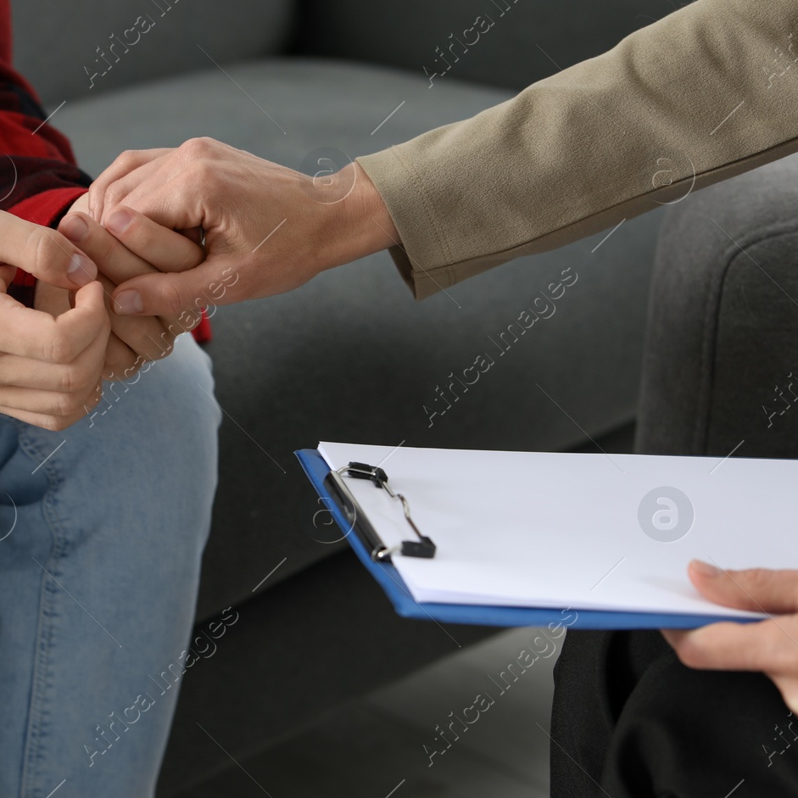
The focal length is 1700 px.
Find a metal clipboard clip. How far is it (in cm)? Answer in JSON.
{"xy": [363, 521], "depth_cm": 89.9}
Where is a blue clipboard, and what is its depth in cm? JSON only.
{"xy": [482, 612], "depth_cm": 83.4}
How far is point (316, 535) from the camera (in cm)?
140.3
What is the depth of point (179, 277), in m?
1.114
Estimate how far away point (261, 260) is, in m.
1.136
